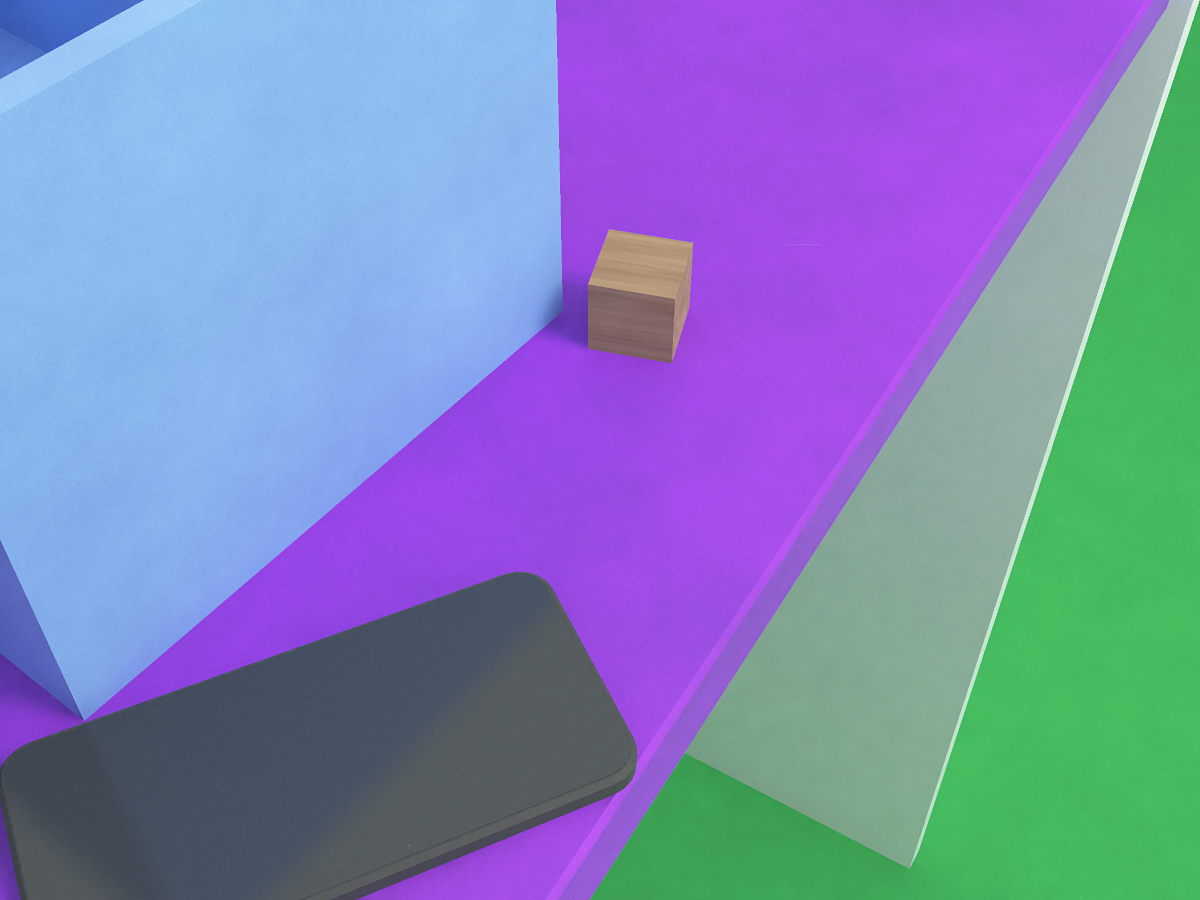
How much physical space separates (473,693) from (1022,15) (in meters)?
0.395

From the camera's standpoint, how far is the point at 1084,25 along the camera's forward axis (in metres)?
0.617

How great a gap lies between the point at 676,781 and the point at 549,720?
97.9 cm

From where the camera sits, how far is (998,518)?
3.109 ft

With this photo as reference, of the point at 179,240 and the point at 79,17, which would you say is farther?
the point at 79,17

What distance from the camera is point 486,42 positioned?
0.399 metres

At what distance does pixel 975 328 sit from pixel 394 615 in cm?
53.8

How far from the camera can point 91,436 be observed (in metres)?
0.346

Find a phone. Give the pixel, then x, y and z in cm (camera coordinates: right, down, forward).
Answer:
[327,761], at (-6.8, 7.8, 37.6)

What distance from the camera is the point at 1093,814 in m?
1.313

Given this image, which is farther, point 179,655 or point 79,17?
point 79,17

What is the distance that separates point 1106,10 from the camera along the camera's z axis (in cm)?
62.5

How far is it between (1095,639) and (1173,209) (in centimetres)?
69.3

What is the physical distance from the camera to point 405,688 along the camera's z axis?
0.391m

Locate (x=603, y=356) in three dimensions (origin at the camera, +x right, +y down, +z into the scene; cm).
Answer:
(0.1, -3.0, 48.6)

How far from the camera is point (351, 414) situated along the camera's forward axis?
16.85 inches

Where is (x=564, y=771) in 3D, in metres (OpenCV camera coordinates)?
(-0.009, 0.080, 0.374)

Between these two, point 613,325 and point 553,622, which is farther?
point 613,325
